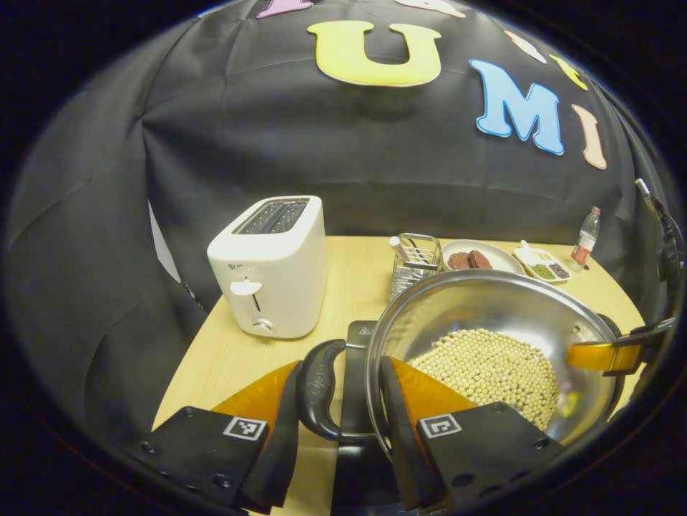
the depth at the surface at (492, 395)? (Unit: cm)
Looks like 14.8 centimetres.
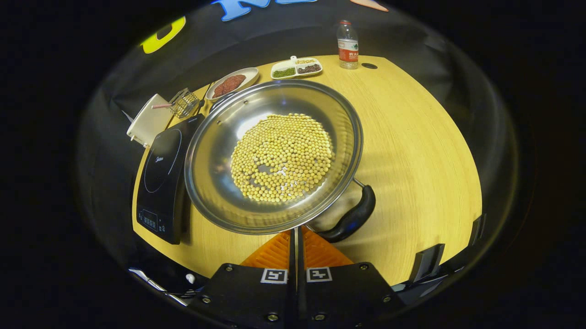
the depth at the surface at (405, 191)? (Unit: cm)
Looks like 18.6 centimetres.
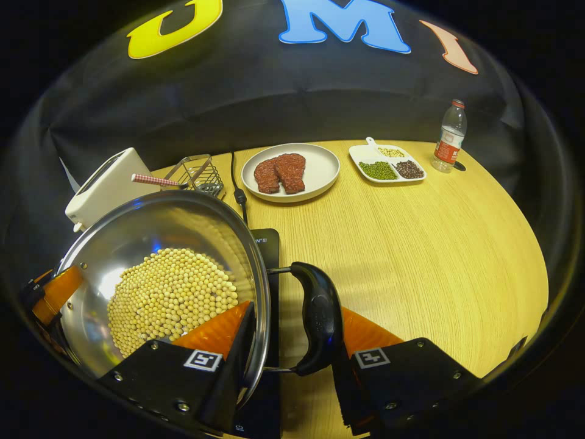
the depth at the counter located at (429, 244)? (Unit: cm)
Looks like 26.3 centimetres.
